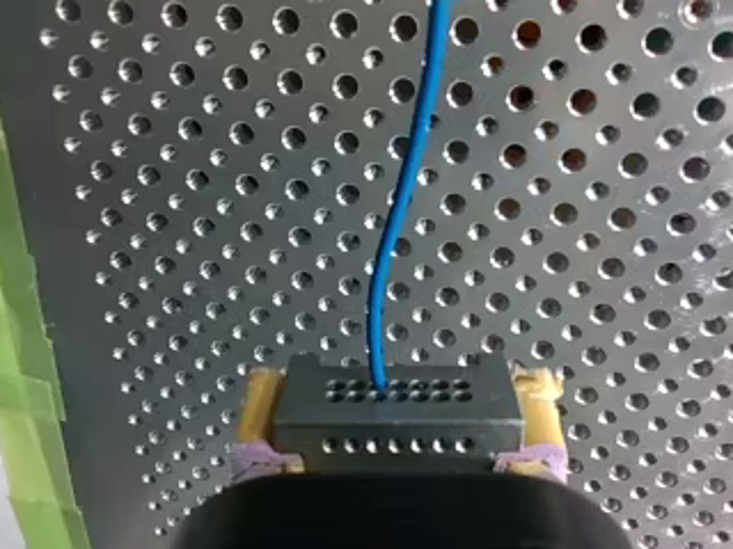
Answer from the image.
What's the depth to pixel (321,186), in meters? approximately 0.26 meters
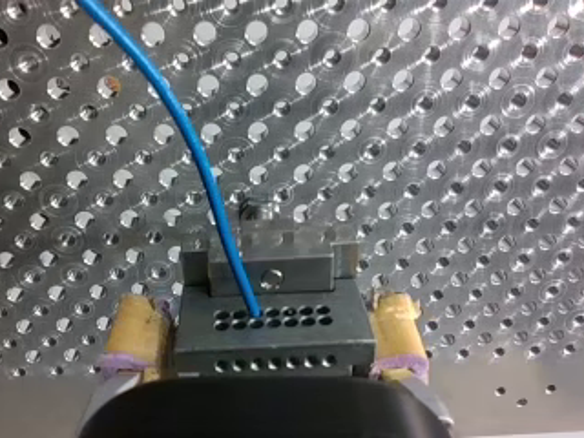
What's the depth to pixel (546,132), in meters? approximately 0.26 meters
